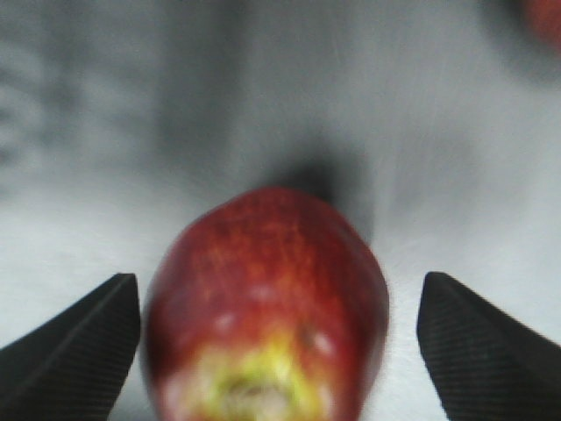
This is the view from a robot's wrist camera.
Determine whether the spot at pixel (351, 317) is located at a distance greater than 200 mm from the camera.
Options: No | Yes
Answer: No
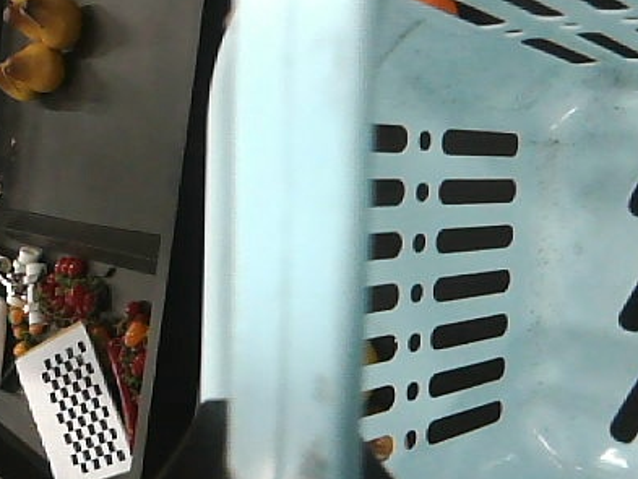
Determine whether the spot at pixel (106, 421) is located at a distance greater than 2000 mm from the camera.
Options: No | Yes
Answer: No
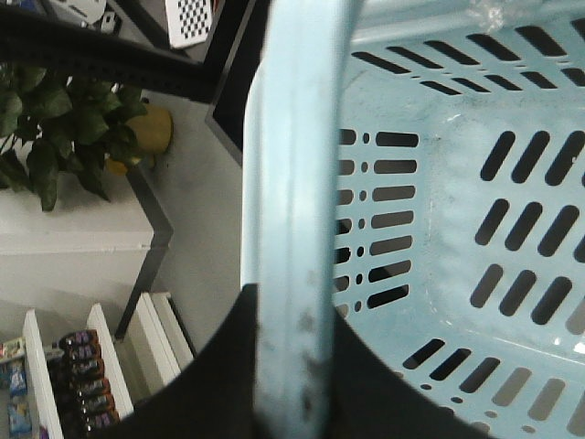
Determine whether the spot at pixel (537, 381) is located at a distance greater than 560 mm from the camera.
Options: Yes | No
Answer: No
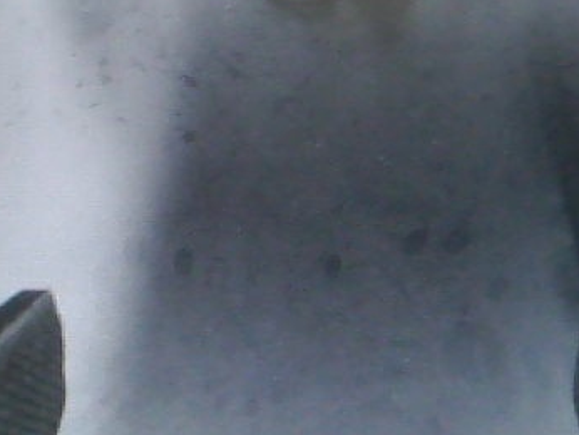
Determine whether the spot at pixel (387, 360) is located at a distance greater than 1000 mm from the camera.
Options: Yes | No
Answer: No
